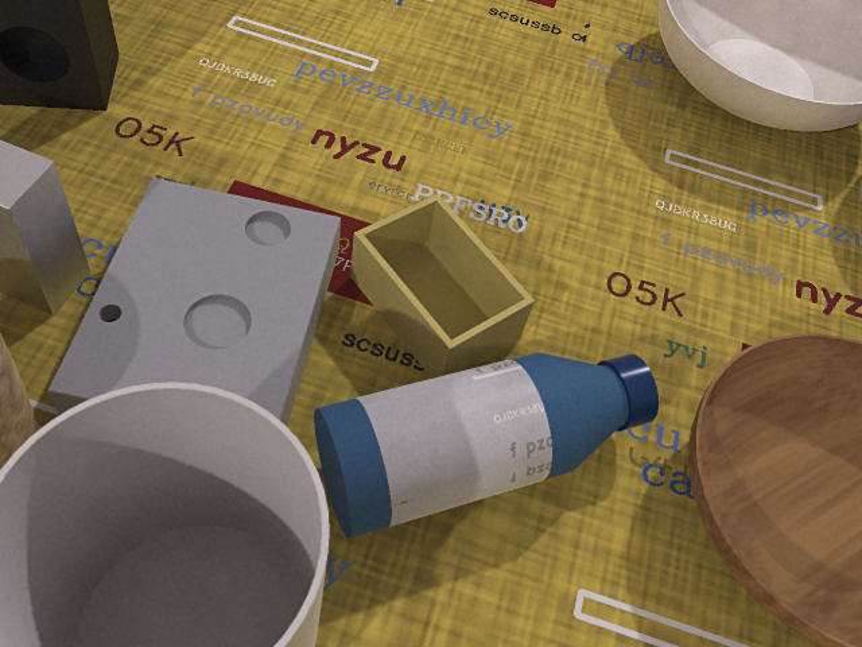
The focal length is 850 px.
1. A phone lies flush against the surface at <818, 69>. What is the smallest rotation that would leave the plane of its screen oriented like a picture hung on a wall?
about 65 degrees
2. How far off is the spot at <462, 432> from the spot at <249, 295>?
about 113 mm
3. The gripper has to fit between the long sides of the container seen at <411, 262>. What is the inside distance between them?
about 40 mm
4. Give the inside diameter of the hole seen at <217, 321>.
about 27 mm
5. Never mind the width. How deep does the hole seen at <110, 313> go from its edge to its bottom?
about 10 mm
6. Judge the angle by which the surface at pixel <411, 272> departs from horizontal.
about 0 degrees
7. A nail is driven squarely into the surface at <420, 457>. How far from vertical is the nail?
about 30 degrees
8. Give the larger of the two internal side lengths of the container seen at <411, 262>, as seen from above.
about 65 mm
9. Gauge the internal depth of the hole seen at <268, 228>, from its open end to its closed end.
about 4 mm
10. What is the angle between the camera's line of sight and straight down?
about 35 degrees
